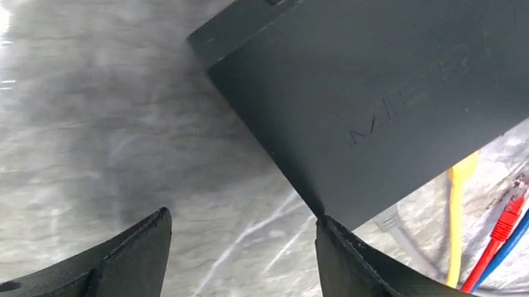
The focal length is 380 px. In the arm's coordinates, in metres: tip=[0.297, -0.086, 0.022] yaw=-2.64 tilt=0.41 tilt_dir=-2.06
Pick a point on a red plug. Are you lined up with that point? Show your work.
Red plug: at (504, 228)
Going straight down, the gripper lands at: (231, 195)
Offset right in the image ≈ 0.173 m
Offset up in the image ≈ -0.065 m
Image right, in the arm's axes = (cos(yaw), sin(yaw)) = (cos(-2.64), sin(-2.64)) = (-0.877, -0.481)
Image up, in the arm's axes = (-sin(yaw), cos(yaw)) = (0.481, -0.877)
Move = offset right * image right + offset up * image up = 0.173 * (-0.877, -0.481) + (-0.065) * (0.481, -0.877) = (-0.183, -0.026) m
Goal = tip + move = (0.297, -0.086) + (-0.183, -0.026) = (0.114, -0.112) m
Length of the move = sqrt((-0.183)^2 + (-0.026)^2) = 0.185 m
Lined up (within 0.02 m)? 0.185 >= 0.02, so no
